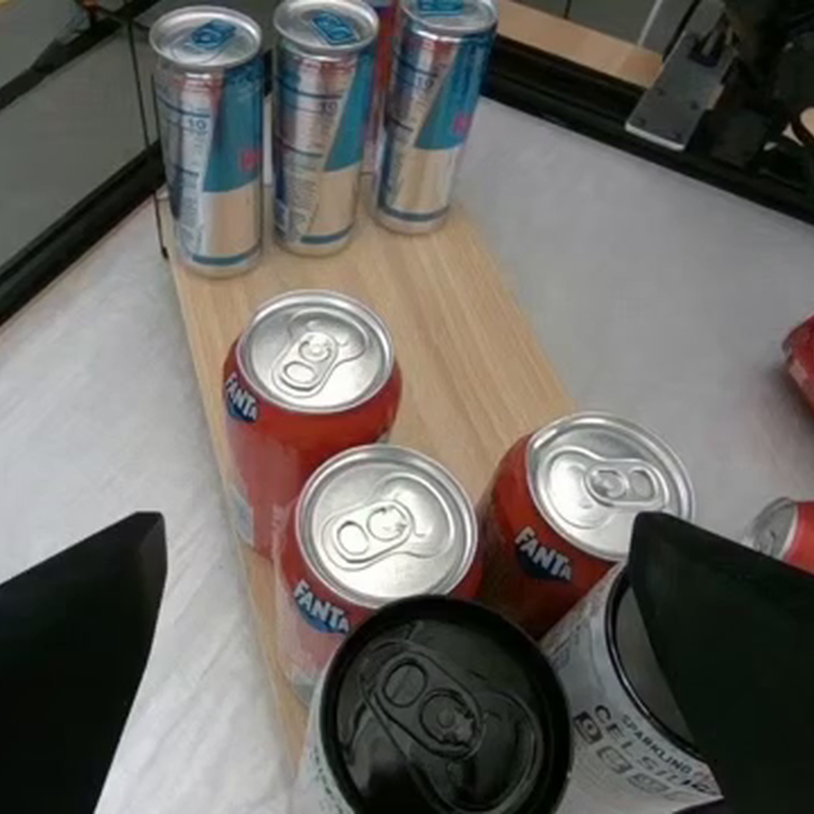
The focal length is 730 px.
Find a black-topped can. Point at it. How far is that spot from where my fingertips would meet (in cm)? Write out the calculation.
Where the fingertips would meet: at (393, 542), depth ≈ 11.0 cm
Black-topped can: at (444, 713), depth ≈ 15.6 cm
Forward = object depth − fingertip depth = 15.6 − 11.0 = 4.6 cm
Right of the fingertips ≈ 1.5 cm
Down from the fingertips ≈ 4.5 cm
Straight-line distance = √(forward² + right² + down²) = √(4.6² + 1.5² + 4.5²) = 6.6 cm
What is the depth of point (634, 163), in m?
0.602
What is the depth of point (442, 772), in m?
0.149
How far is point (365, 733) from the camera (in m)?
0.153
